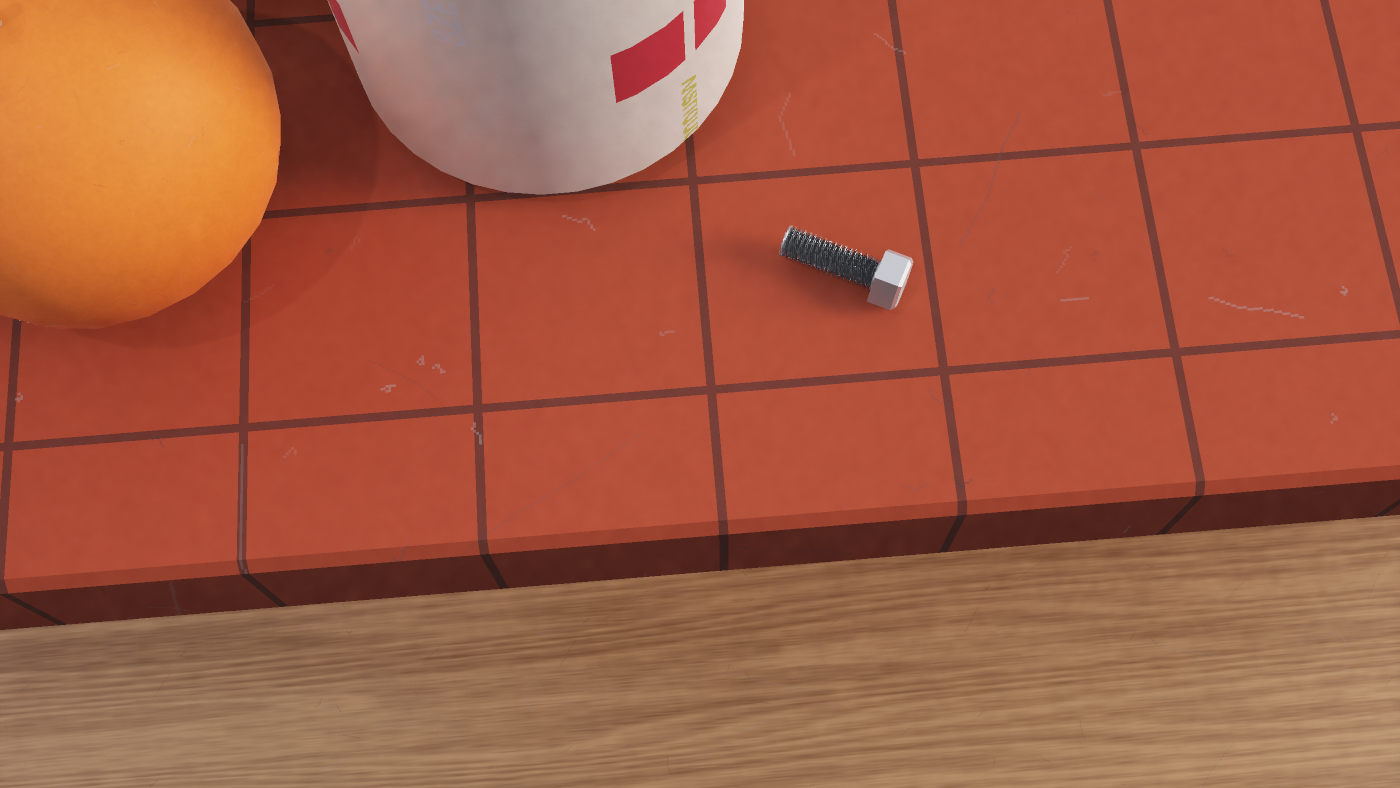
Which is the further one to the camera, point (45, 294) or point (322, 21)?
point (322, 21)

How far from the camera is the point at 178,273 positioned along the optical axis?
256 mm

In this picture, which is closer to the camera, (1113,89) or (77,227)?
(77,227)

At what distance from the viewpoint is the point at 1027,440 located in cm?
27.6

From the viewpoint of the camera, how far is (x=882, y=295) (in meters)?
0.278

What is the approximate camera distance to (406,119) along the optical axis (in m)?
0.276

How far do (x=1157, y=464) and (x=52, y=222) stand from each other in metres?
0.181

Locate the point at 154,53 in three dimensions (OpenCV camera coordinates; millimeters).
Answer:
(-82, -51, 241)

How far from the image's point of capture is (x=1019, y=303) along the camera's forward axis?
0.933 ft

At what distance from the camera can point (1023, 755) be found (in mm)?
866

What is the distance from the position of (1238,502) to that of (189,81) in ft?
0.615

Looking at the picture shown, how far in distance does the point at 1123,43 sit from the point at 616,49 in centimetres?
10.8

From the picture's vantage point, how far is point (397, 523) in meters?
0.272

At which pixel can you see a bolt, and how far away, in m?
(851, 265), 0.280 m

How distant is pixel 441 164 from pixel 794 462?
0.269 ft

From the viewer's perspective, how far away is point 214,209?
25.3 centimetres

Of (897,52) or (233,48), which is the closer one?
(233,48)

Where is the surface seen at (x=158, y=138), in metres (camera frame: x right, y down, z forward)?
(-0.081, -0.038, 0.241)
